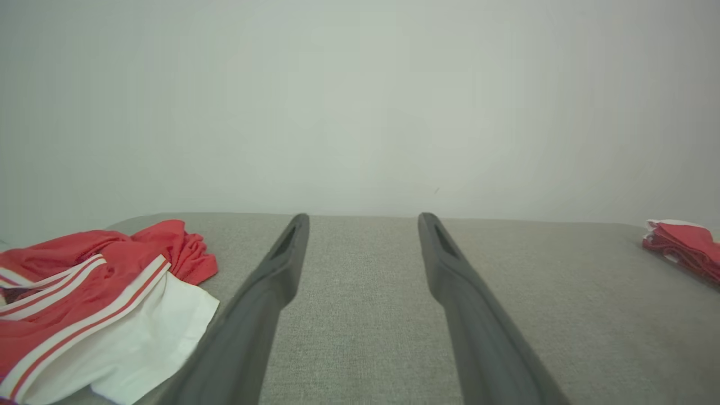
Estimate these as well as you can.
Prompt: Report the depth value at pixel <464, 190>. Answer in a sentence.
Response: Pixel <464, 190> has a depth from the camera of 64.9 cm.

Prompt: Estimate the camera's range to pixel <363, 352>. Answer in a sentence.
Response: Looking through the camera, pixel <363, 352> is about 23.2 cm away.

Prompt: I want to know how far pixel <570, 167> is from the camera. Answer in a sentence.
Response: In this image, the depth of pixel <570, 167> is roughly 64.6 cm.

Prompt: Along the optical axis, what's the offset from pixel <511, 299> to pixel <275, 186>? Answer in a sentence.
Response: Measured from the camera, pixel <275, 186> sits behind pixel <511, 299> by 30.9 cm.

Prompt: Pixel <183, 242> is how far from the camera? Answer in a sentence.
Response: In camera coordinates, pixel <183, 242> has a depth of 32.2 cm.

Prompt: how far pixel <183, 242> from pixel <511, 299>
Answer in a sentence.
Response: Going straight from pixel <183, 242> to pixel <511, 299> covers 38.4 cm.

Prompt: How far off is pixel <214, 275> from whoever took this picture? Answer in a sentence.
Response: Pixel <214, 275> appears at a camera distance of 30.5 cm.

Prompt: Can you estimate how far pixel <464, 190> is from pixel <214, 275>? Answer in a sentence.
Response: The segment joining pixel <214, 275> and pixel <464, 190> has a length of 55.1 cm.

